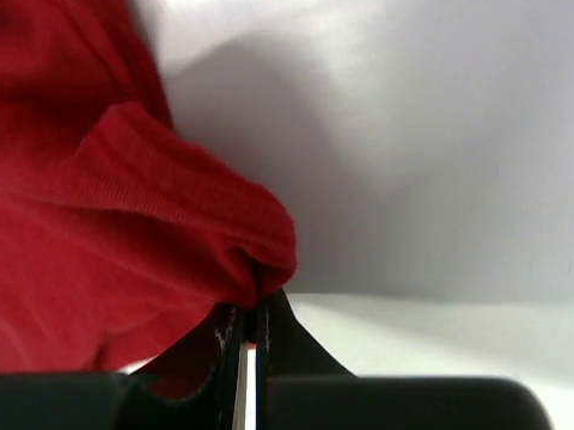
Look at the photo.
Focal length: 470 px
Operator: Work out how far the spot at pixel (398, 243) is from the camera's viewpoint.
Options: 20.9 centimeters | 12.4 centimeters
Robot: 12.4 centimeters
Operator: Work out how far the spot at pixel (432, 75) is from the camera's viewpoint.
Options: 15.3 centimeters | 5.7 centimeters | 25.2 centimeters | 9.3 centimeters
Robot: 9.3 centimeters
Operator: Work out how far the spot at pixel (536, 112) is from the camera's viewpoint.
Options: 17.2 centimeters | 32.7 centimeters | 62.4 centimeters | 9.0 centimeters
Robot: 9.0 centimeters
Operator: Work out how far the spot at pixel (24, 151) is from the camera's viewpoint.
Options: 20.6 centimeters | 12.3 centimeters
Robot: 12.3 centimeters
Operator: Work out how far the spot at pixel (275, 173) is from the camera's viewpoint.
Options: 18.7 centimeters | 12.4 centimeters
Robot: 12.4 centimeters
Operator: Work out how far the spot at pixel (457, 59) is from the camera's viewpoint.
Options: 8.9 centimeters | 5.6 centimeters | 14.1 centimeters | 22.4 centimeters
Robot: 8.9 centimeters
